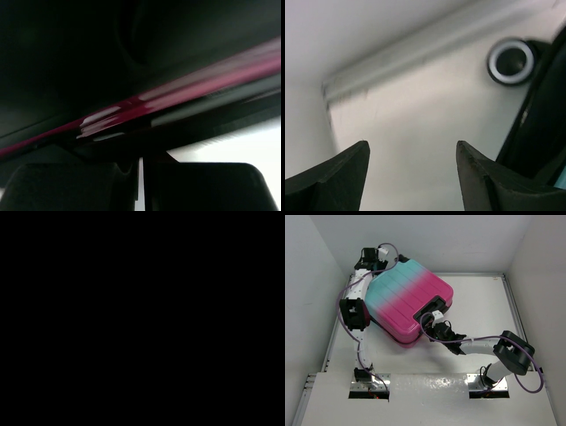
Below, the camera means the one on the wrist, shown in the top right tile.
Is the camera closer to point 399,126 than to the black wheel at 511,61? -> No
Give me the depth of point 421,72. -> Approximately 35.1 cm
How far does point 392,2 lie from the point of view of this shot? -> Approximately 28.7 cm
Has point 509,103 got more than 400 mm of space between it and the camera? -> No
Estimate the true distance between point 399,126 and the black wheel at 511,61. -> Approximately 19.0 cm
